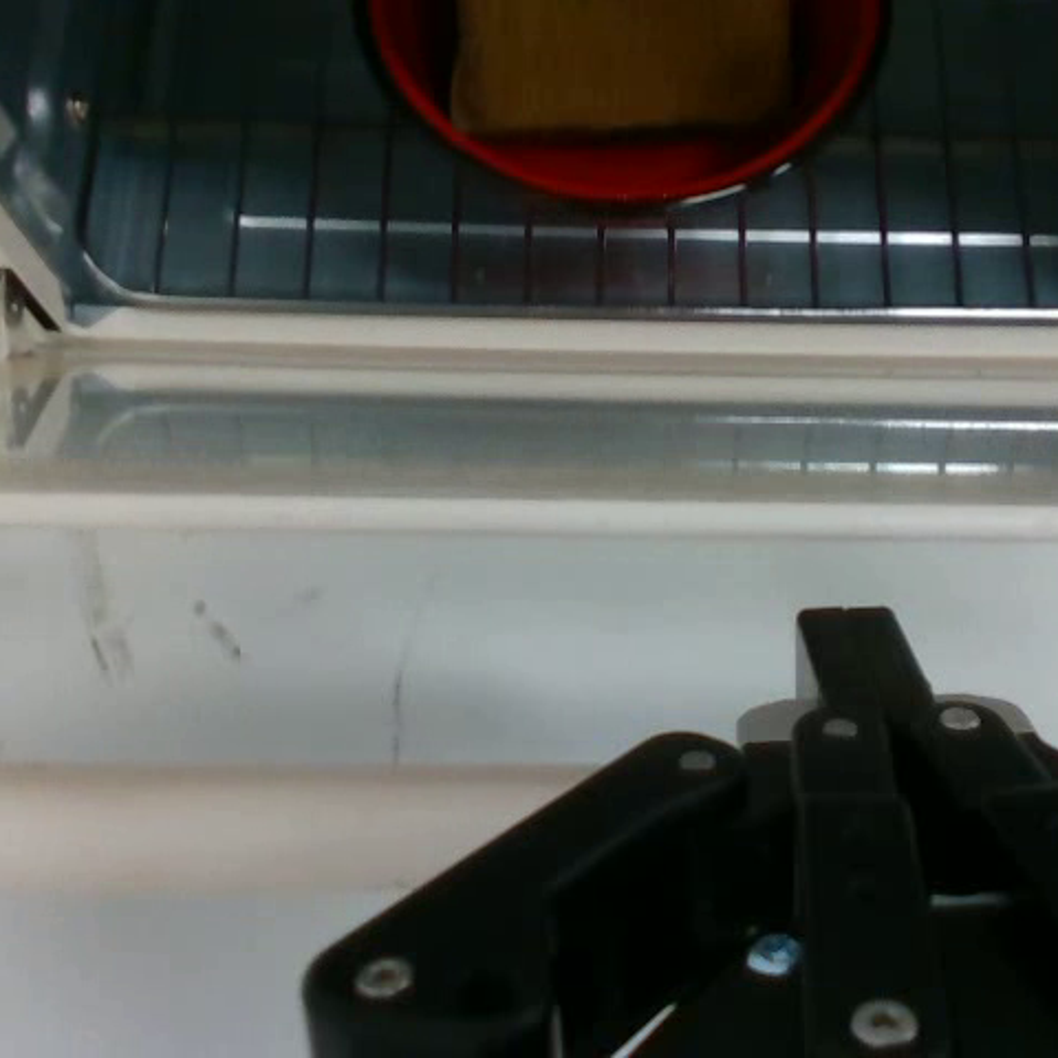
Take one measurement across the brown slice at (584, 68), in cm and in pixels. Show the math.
True size ≈ 10.8 cm
Endpoints: (457, 68), (790, 68)
Size in pixels = 790 − 457 = 333 px
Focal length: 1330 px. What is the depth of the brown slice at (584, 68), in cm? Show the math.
Depth = focal length × true size ÷ size in pixels = 1330 × 10.8 ÷ 333 = 43.1 cm
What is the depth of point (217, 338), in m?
0.42
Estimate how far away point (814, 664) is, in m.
0.17
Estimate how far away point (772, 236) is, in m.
0.47
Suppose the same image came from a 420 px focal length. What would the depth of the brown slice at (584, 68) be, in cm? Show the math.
Depth = focal length × true size ÷ size in pixels = 420 × 10.8 ÷ 333 = 13.6 cm
